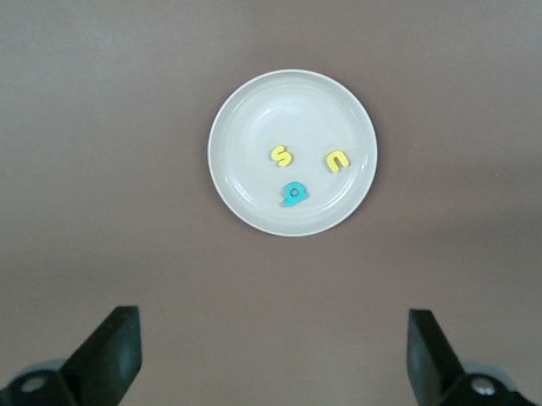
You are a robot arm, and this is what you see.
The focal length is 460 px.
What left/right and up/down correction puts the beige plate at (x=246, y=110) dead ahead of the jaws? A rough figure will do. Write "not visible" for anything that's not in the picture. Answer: Roughly 6 cm left and 7 cm up.
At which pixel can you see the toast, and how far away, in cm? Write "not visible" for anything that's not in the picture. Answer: not visible
